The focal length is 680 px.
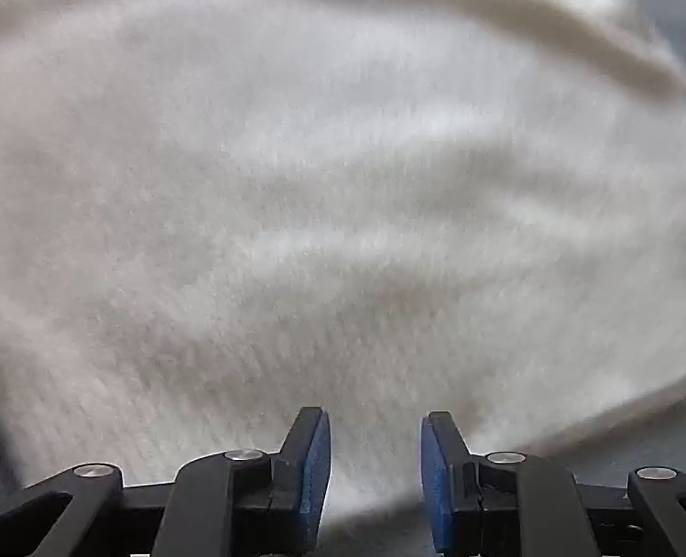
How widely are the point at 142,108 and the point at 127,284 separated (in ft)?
0.251

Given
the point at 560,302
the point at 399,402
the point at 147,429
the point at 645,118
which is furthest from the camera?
the point at 645,118

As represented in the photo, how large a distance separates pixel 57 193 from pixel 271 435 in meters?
0.100

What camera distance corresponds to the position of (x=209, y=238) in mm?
212

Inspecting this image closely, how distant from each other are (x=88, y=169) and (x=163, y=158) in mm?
26

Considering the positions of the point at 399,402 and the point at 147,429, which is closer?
the point at 147,429

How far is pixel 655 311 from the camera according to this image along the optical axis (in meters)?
0.261

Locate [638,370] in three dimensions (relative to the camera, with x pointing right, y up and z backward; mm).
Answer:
(111, -35, -242)

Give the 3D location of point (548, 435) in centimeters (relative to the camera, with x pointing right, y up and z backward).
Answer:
(6.7, -5.1, -21.4)

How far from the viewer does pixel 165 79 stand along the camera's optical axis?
250 millimetres

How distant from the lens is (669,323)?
26.1 cm

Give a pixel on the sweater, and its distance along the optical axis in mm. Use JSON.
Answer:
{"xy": [281, 140], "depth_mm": 248}

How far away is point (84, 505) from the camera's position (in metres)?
0.085

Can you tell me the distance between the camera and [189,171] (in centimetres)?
22.6

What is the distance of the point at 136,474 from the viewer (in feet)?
0.538

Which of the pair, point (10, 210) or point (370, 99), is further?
point (370, 99)

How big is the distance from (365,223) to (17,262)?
11.6 centimetres

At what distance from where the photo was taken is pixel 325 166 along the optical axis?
24.8 centimetres
